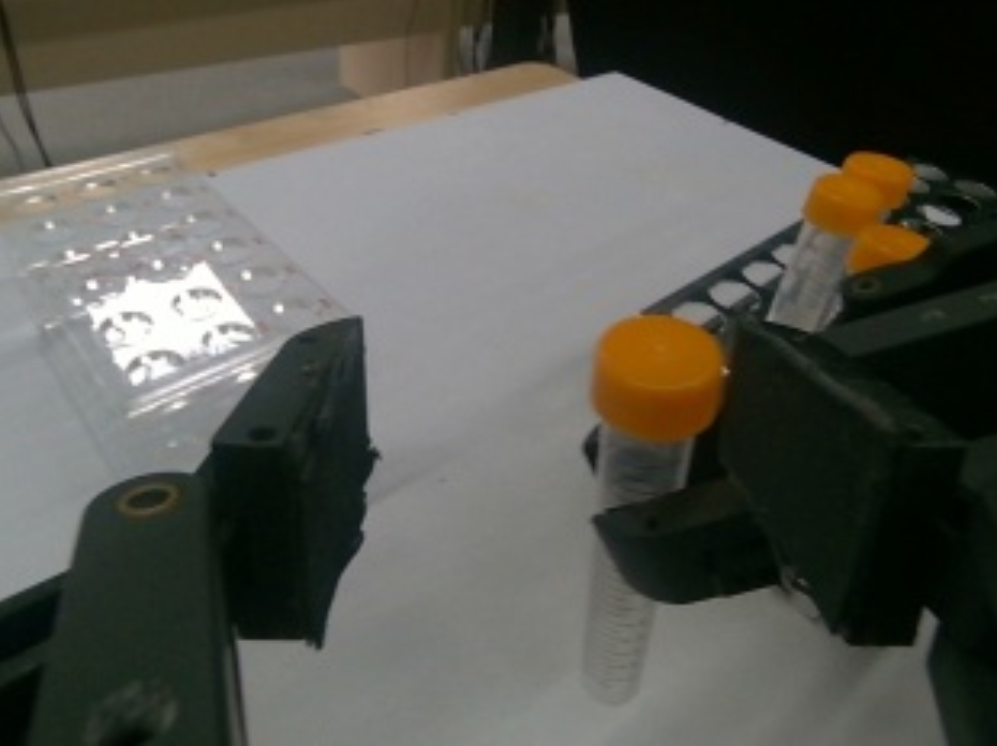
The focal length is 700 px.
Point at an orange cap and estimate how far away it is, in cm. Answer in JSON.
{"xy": [657, 355], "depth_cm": 11.3}
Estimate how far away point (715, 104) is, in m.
1.272
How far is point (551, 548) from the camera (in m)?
0.258
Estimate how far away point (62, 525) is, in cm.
24.8
